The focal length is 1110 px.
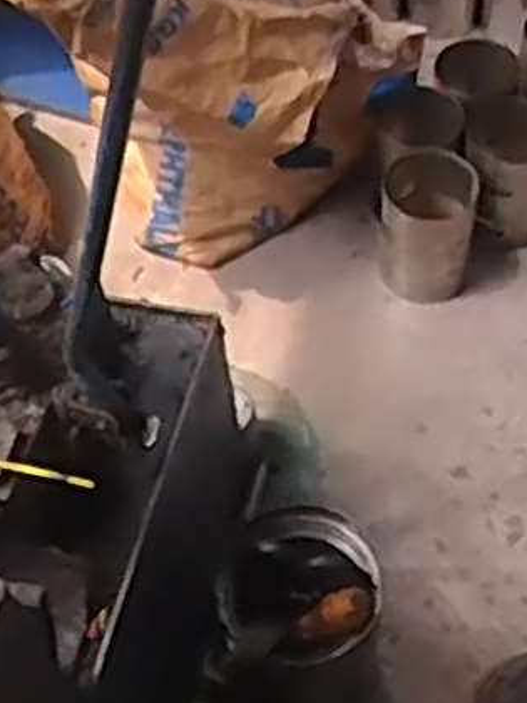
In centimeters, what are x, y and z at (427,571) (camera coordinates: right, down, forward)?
(14.2, 19.0, 96.4)

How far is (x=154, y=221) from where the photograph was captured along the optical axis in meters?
1.156

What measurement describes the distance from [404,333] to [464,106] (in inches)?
9.73

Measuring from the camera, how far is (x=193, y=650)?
2.884 ft

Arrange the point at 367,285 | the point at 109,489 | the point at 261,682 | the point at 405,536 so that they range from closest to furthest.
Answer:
1. the point at 109,489
2. the point at 261,682
3. the point at 405,536
4. the point at 367,285

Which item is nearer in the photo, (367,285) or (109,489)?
(109,489)

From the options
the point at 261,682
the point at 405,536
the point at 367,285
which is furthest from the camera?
the point at 367,285

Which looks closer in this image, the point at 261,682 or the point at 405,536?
the point at 261,682

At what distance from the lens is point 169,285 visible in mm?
1165

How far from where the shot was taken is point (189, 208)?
1130mm

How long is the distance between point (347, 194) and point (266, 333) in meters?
0.191

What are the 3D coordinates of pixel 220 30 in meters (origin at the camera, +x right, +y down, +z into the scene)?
(-0.037, -0.273, 0.944)

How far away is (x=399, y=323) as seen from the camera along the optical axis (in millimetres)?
1102

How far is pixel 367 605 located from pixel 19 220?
56.2 cm

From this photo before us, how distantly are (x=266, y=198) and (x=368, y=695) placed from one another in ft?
1.658

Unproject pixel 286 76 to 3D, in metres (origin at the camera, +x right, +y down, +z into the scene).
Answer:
(0.021, -0.247, 0.990)

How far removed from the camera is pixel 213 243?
1.160 m

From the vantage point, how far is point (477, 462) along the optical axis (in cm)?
100.8

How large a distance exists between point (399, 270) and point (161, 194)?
0.258m

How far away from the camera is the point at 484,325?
1090 millimetres

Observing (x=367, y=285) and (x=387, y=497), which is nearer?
(x=387, y=497)

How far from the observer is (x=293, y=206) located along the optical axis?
3.807 ft
